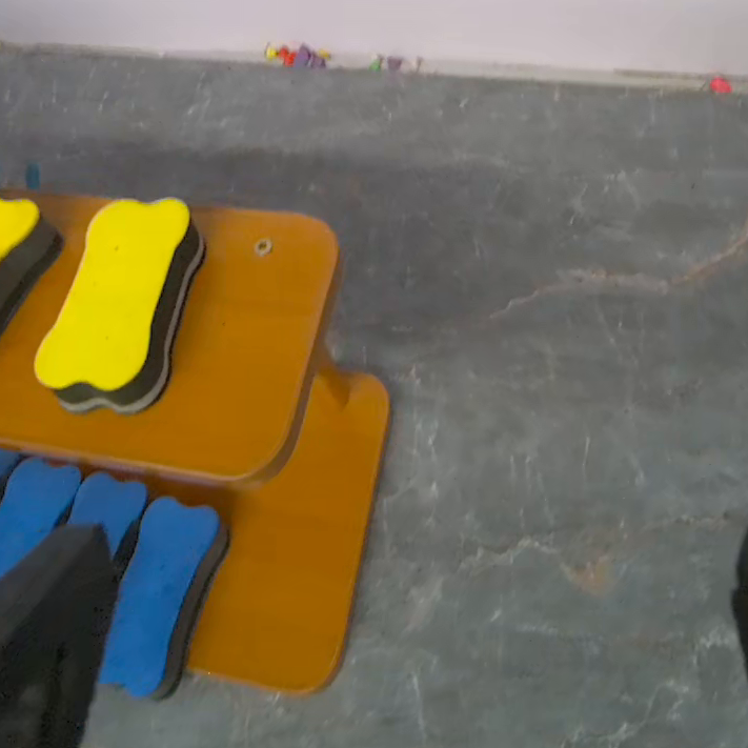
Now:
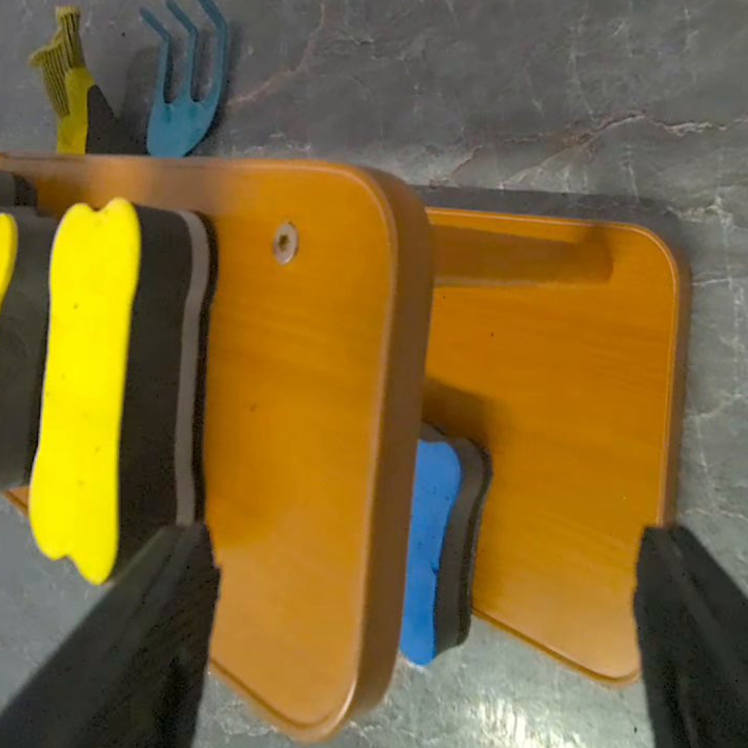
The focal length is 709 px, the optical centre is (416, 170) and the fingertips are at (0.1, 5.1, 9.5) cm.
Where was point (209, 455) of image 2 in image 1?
[180, 345]
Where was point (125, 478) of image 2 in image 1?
[152, 337]
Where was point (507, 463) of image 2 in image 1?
[244, 535]
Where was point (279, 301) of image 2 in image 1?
[249, 273]
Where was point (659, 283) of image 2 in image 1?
[377, 409]
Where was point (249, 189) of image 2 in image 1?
[237, 222]
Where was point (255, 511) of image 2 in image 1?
[214, 374]
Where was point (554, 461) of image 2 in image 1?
[283, 530]
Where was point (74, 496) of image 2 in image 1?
[96, 343]
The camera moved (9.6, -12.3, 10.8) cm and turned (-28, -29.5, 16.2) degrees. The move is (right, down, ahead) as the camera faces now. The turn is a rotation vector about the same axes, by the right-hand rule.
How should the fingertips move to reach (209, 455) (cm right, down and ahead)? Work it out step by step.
Match in image 1: (180, 345)
Lens distortion: small
Without the rotation = (180, 345) rotated by (28, 29.5, -16.2) degrees = (564, -7)
Disparity in y = -7 - 455 = -462 px
Pixels from centre = -7 - 170 = -177 px
Depth = (focal length * move down - pixels from centre * move ahead) / disparity = (709 * (-12.3) - (-177) * 10.8) / (-462) = (-8720.7 - (-1911.6)) / (-462) = -6809.1 / (-462) = 14.7 cm
Right of the camera: about -4.3 cm
Down from the camera: about 5.5 cm
From the fingertips = (right, down, depth) - fingertips = (-4.3, 5.5, 14.7) - (0.1, 5.1, 9.5) = (-4.4, 0.4, 5.2) cm
Is that point where the fingertips would close? no
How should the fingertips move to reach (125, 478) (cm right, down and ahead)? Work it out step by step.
Match in image 1: (152, 337)
Lens distortion: small
Without the rotation = (152, 337) rotated by (28, 29.5, -16.2) degrees = (536, -7)
Disparity in y = -7 - 478 = -485 px
Pixels from centre = -7 - 170 = -177 px
Depth = (focal length * move down - pixels from centre * move ahead) / disparity = (709 * (-12.3) - (-177) * 10.8) / (-485) = (-8720.7 - (-1911.6)) / (-485) = -6809.1 / (-485) = 14.0 cm
Right of the camera: about -5.8 cm
Down from the camera: about 5.7 cm
From the fingertips = (right, down, depth) - fingertips = (-5.8, 5.7, 14.0) - (0.1, 5.1, 9.5) = (-5.9, 0.6, 4.5) cm
Is that point where the fingertips would close? no
